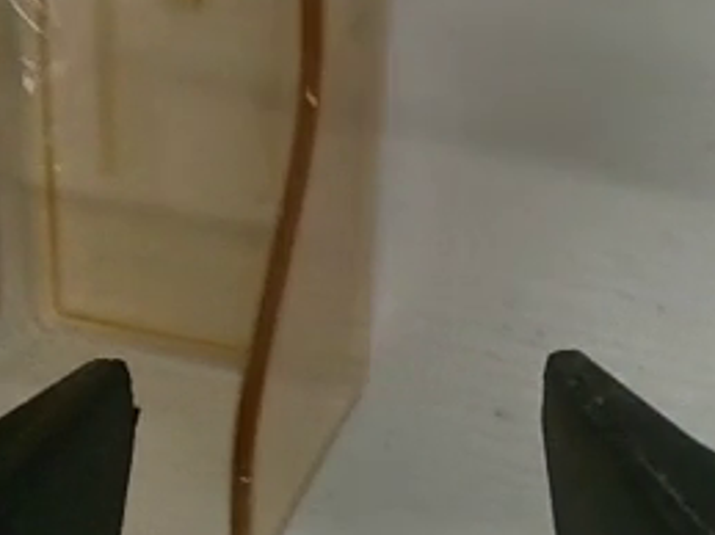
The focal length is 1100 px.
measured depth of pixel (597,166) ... 0.175 m
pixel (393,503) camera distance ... 0.213 m
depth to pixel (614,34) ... 0.166 m
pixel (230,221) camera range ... 0.200 m
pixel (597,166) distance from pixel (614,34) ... 0.022 m
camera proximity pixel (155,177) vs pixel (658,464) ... pixel (658,464)
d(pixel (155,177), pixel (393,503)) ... 0.077 m
